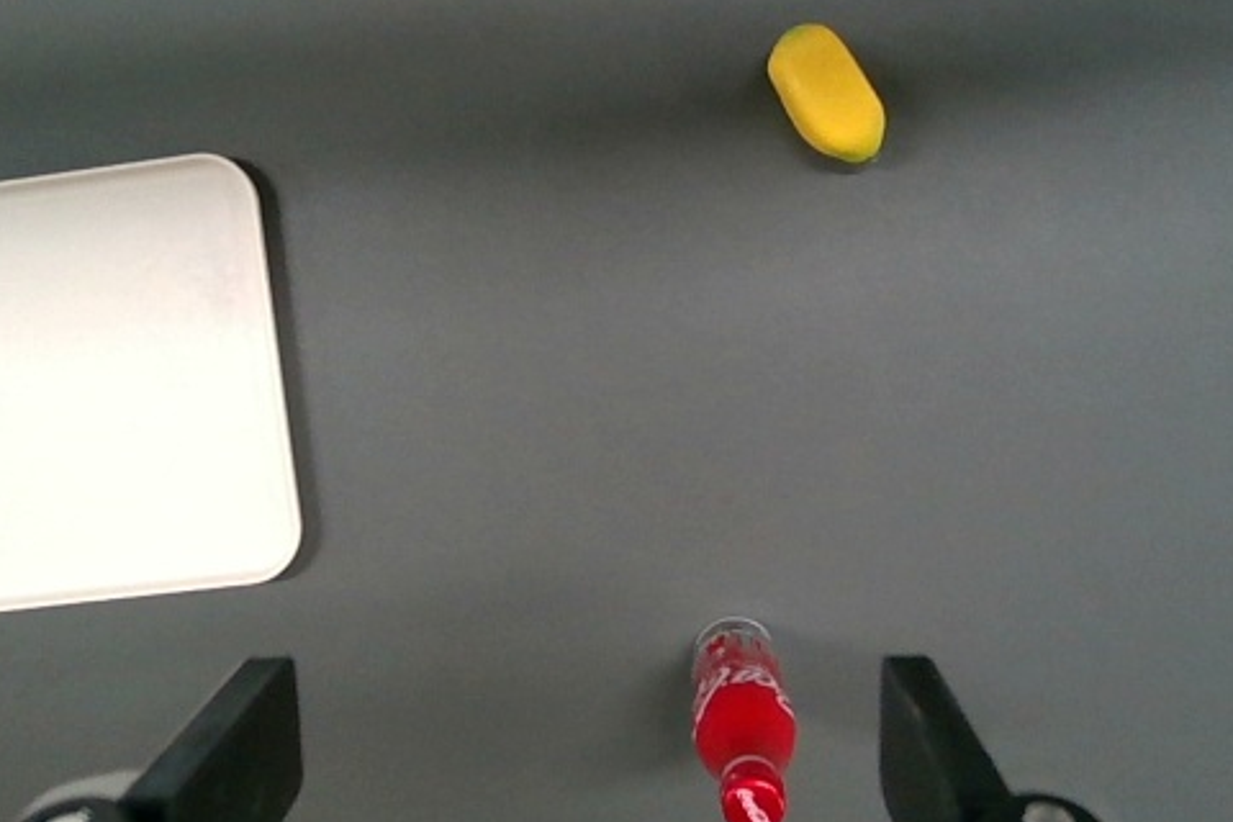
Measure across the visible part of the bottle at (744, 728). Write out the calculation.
Real size ≈ 4.9 cm
Endpoints: (694, 728), (795, 728)
Size in pixels = 795 − 694 = 101 px
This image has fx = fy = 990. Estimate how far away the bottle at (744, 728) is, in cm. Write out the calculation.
Depth = focal length × real size / size in pixels = 990 × 4.9 / 101 = 48.0 cm
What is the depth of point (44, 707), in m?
0.63
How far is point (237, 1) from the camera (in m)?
0.61
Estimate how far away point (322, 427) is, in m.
0.61
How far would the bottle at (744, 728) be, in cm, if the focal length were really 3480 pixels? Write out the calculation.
Depth = focal length × real size / size in pixels = 3480 × 4.9 / 101 = 168.8 cm
